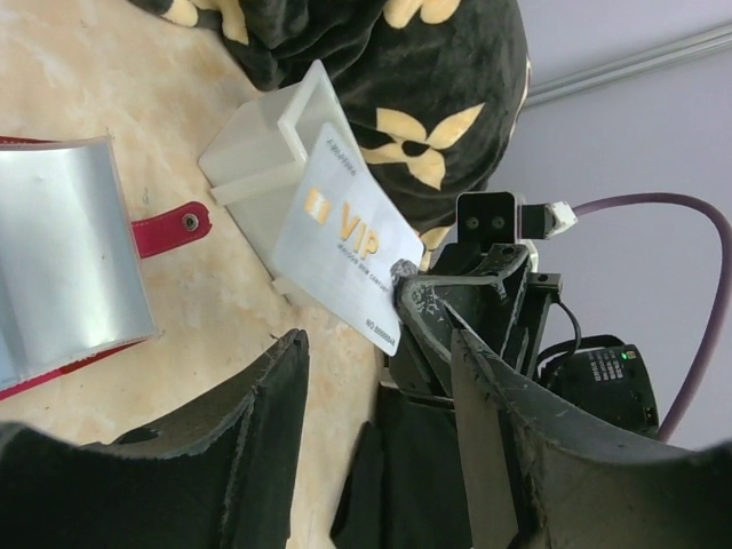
How far must the fingertips go to be at the pale VIP card at pixel [342, 235]? Use meters.
Answer:
0.040
